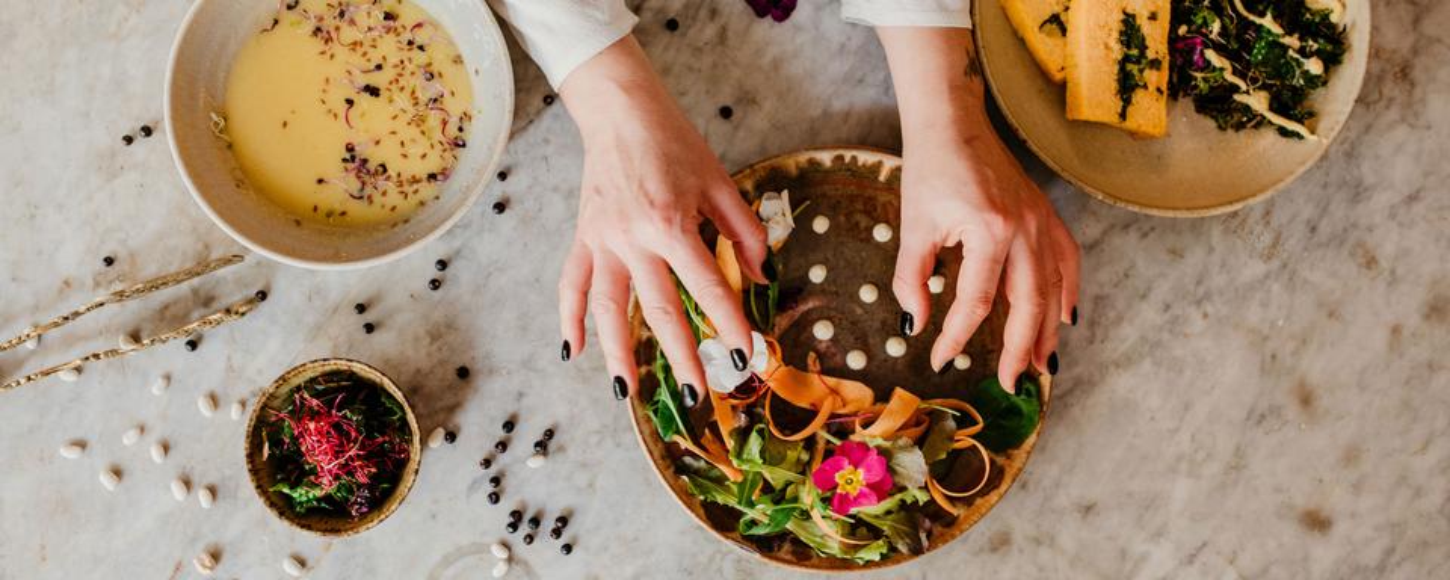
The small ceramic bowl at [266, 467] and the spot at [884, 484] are 38.5 cm apart.
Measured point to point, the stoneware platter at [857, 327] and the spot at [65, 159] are 53.6 cm apart.
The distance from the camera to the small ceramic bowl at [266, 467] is 75.9 cm.
